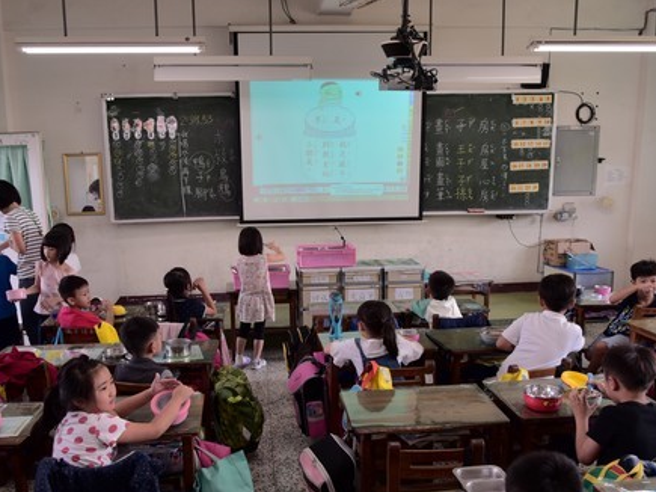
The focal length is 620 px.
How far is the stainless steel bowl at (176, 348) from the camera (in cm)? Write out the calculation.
Opposite edges: (165, 346), (190, 346)
Physical size ~ 14.0 cm
Size in the image = 190 - 165 = 25 px
Distance from the camera = focal length * physical size / size in the image = 620 * 14.0 / 25 = 347.2 cm
